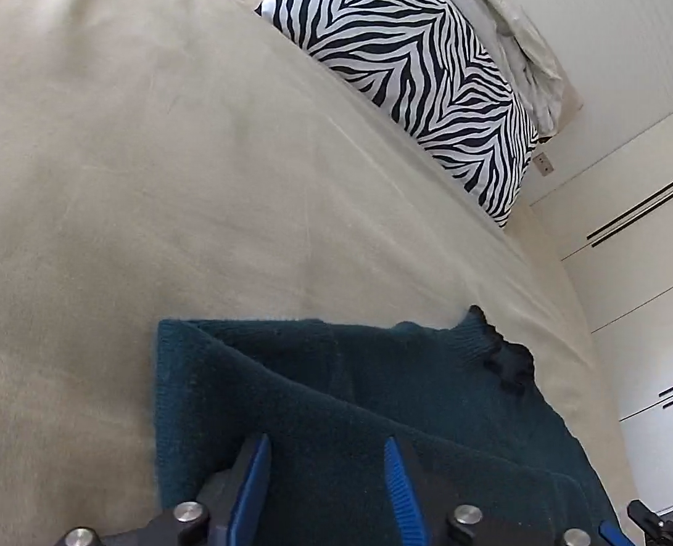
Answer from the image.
### How far do you reckon the dark teal sweater at <387, 410> is from the beige bed at <16, 195>?
A) 6.6in
B) 13.7in
A

### I want to know how far the spot at <201, 516> is from the zebra-striped pillow at <424, 71>.
A) 17.3in
B) 36.0in
C) 24.9in
C

### What's the camera depth reading for the beige bed at <16, 195>?
A) 1.4in
B) 0.9in
C) 2.2in
D) 3.6in
D

